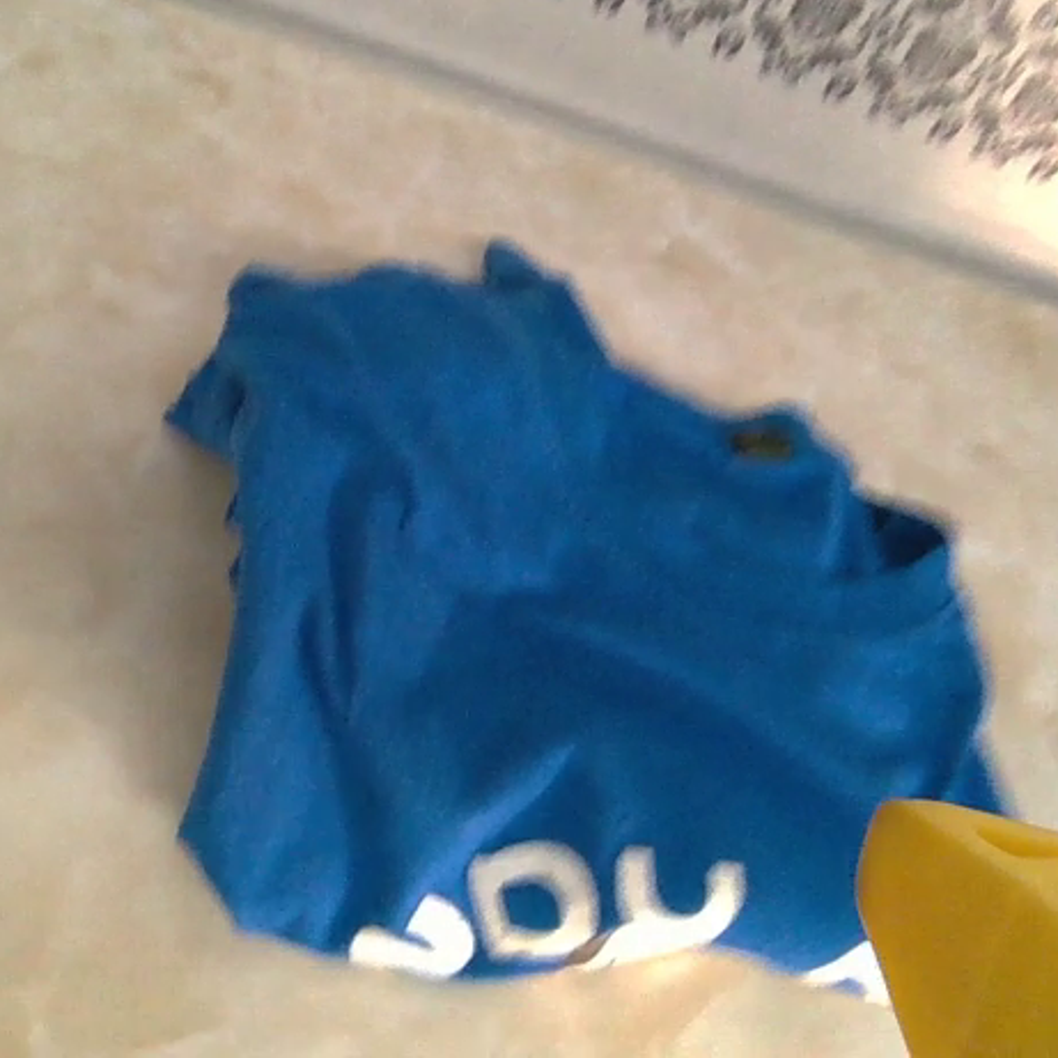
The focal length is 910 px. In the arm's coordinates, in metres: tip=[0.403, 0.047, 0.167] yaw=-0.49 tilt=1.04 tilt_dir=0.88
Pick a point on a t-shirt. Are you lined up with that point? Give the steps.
T-shirt: at (556, 623)
Spot straight below the gripper: (211, 968)
Error right in the picture ≈ 0.069 m
Error up in the picture ≈ 0.077 m
Picture right, in the arm's axes = (cos(yaw), sin(yaw)) = (cos(-0.49), sin(-0.49)) = (0.882, -0.471)
Picture up, in the arm's axes = (-sin(yaw), cos(yaw)) = (0.471, 0.882)
Move = error right × picture right + error up × picture up = 0.069 × (0.882, -0.471) + 0.077 × (0.471, 0.882) = (0.097, 0.035) m
Target = tip + move = (0.403, 0.047) + (0.097, 0.035) = (0.500, 0.082) m
Length of the move = √(0.097² + 0.035²) = 0.103 m
Lined up (within 0.02 m)? 0.103 ≥ 0.02, so no
